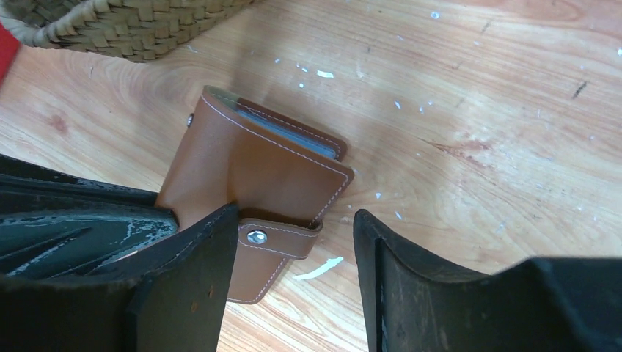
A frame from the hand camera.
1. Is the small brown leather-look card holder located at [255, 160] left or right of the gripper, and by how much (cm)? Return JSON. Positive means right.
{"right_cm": -1.6}
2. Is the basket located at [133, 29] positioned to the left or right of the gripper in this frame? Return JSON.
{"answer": "left"}
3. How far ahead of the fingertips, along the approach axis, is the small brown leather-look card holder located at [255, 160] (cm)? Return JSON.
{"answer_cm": 0.7}
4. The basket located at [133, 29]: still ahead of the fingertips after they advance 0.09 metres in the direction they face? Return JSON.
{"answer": false}
